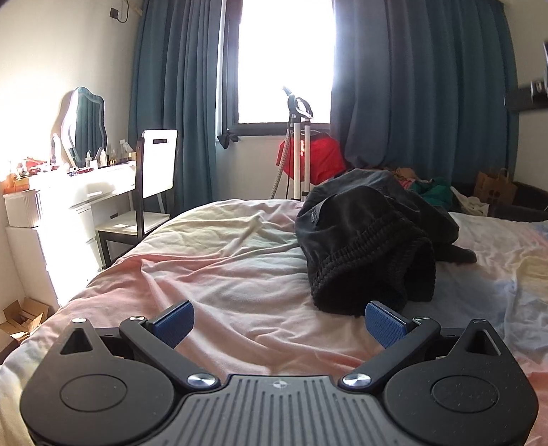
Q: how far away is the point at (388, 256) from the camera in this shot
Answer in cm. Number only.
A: 32.6
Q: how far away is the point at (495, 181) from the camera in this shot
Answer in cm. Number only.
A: 133.0
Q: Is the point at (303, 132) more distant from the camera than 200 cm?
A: No.
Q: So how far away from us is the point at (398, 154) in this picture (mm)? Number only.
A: 1638
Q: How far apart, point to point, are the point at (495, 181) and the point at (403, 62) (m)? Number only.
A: 1.018
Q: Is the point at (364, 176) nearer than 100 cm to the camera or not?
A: Yes.
